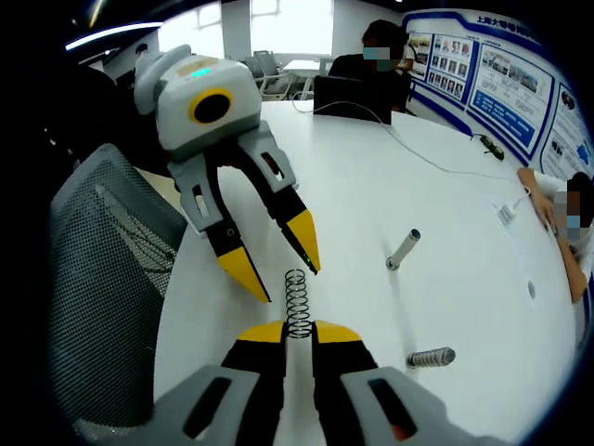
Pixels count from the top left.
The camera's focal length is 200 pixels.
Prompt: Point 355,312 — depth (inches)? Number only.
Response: 6.6

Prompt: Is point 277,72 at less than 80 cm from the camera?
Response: No.

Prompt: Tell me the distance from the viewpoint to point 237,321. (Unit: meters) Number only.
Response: 0.161

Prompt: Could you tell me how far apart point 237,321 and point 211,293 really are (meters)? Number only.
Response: 0.041

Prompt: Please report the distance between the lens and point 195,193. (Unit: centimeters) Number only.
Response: 12.9

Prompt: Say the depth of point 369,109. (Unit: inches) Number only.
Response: 17.3

